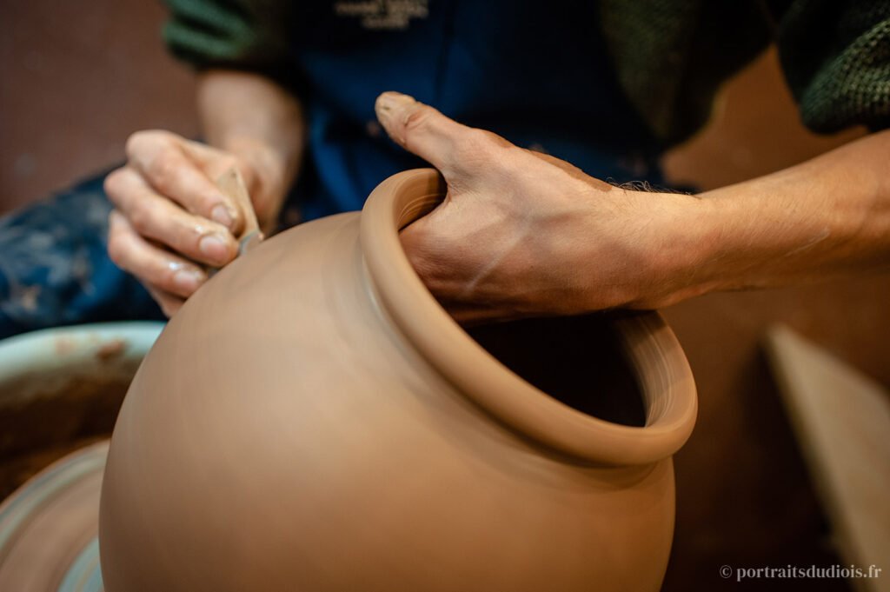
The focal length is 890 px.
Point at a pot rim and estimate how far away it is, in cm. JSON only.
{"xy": [504, 382], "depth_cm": 41.3}
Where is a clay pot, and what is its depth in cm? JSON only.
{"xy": [389, 433], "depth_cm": 44.2}
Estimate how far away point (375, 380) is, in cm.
45.0
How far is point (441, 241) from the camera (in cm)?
50.2
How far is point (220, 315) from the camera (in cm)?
49.5
